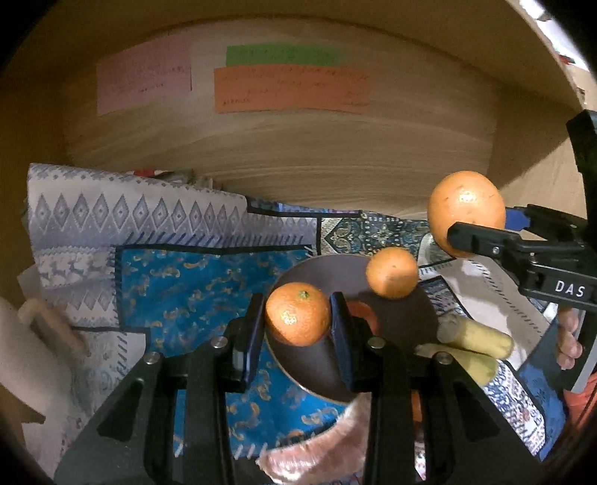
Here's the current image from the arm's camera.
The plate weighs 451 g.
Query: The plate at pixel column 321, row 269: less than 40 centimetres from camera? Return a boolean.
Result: true
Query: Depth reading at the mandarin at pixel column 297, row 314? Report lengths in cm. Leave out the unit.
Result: 9.8
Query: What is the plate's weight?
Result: 451 g
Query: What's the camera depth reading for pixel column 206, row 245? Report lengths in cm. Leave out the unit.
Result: 20.9
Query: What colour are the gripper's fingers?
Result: Black
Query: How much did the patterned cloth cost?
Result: I can't tell the cloth's price from a photo.
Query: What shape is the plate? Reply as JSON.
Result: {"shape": "round"}
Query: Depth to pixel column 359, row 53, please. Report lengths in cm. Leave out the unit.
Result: 21.7
